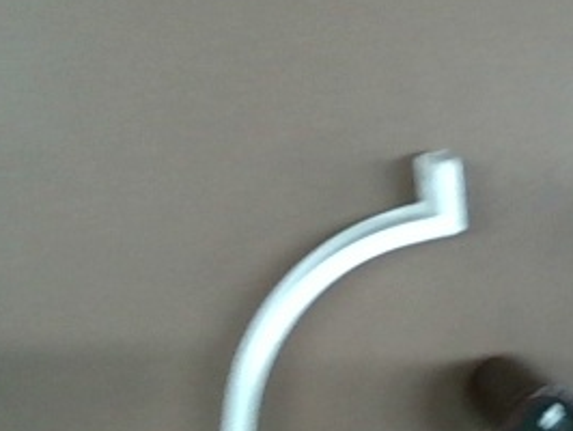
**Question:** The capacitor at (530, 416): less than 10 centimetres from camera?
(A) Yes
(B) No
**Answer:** B

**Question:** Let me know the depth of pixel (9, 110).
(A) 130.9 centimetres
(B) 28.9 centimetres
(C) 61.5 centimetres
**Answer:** B

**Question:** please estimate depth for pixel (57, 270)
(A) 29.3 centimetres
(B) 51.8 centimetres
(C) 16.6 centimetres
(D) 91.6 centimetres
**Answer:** A

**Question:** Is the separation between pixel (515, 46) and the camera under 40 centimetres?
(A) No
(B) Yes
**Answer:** B

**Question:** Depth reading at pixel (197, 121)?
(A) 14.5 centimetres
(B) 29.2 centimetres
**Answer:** B

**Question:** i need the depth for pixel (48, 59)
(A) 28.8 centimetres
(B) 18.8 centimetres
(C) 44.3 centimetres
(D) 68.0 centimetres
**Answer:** A

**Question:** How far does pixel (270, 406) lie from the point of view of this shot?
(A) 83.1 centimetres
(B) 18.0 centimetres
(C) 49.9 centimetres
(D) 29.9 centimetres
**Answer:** D

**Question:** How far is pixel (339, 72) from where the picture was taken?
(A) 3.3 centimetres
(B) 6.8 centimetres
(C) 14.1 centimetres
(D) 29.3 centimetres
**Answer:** D

